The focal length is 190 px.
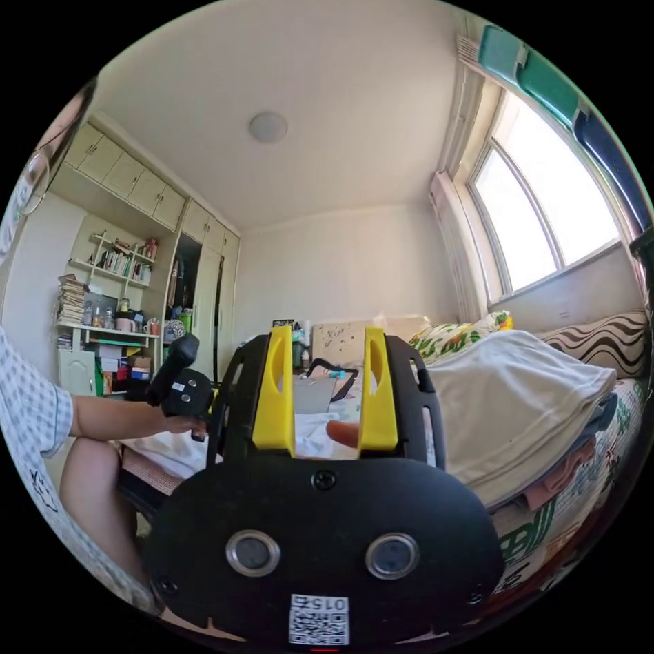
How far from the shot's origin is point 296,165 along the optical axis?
2.274 metres

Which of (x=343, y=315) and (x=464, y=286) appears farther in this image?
(x=343, y=315)

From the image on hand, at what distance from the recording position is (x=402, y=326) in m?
2.822

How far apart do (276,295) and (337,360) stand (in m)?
1.561

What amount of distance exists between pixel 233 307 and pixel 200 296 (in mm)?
811

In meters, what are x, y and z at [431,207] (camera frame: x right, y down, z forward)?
(1.979, -2.276, 2.991)

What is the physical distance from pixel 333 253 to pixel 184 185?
278.5 centimetres

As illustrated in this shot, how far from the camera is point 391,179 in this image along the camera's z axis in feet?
8.332

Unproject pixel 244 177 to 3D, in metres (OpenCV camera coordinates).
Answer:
(-1.271, -2.316, 2.333)

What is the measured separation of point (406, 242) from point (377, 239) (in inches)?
20.36

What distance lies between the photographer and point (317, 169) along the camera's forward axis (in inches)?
93.99

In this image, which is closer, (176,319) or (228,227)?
(176,319)

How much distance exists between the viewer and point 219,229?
9.893 ft

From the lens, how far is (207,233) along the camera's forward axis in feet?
8.901

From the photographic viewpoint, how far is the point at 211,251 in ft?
9.416

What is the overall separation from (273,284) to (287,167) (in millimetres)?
1964

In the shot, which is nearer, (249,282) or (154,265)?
(154,265)

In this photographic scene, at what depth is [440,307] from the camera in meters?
2.775

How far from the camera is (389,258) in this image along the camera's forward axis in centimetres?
304.4

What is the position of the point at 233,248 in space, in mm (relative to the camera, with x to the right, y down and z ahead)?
(-1861, -1579, 3466)

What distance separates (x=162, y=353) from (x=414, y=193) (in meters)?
4.627
